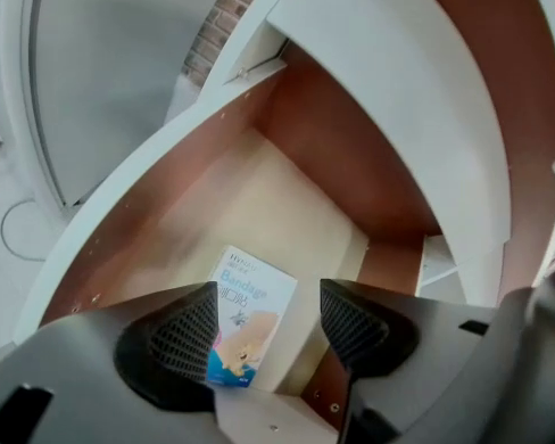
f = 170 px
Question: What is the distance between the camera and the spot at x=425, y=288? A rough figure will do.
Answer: I'd say 191 millimeters.

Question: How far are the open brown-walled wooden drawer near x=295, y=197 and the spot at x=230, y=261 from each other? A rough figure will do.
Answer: approx 115 millimeters

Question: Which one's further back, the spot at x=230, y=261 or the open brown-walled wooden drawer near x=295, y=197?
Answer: The open brown-walled wooden drawer near x=295, y=197 is further away.

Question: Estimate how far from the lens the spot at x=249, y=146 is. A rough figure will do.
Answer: Close to 199 millimeters.

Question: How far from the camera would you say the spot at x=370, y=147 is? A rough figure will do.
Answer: About 149 millimeters from the camera.

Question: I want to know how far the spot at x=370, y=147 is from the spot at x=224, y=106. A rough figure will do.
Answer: Approximately 140 millimeters.

